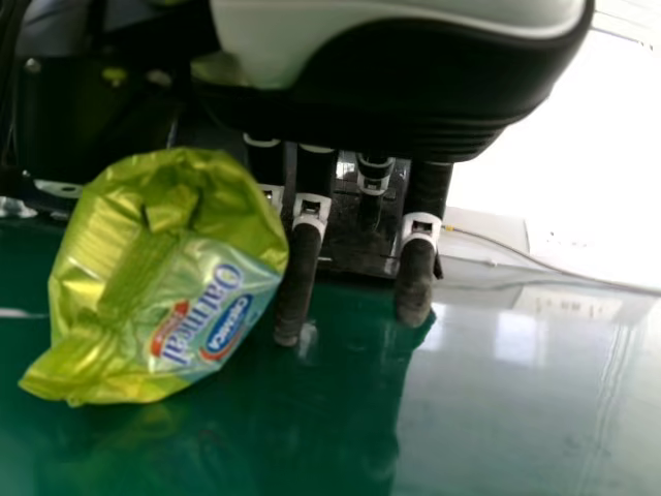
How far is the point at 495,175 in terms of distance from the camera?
705 mm

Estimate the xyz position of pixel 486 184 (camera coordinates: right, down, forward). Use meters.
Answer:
(0.245, -0.110, 0.706)

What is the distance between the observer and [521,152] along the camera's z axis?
69.8cm

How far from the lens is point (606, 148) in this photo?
2.172 feet

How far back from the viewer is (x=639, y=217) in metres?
0.649

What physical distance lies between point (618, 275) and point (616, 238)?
73 millimetres

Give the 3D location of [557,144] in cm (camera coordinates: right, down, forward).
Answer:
(38.8, -19.2, 68.3)

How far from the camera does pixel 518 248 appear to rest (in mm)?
670

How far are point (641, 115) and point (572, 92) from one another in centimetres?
16.0

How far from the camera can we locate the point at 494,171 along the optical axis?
705mm

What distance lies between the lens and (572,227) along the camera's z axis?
67.6cm

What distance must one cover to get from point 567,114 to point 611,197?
187 millimetres

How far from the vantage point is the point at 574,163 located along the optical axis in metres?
0.677

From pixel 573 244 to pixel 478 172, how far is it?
23.0 cm

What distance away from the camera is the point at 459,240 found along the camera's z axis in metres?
0.681

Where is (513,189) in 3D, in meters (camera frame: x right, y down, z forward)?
(0.296, -0.101, 0.698)

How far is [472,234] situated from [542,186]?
0.175m

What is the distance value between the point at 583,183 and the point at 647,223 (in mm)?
162
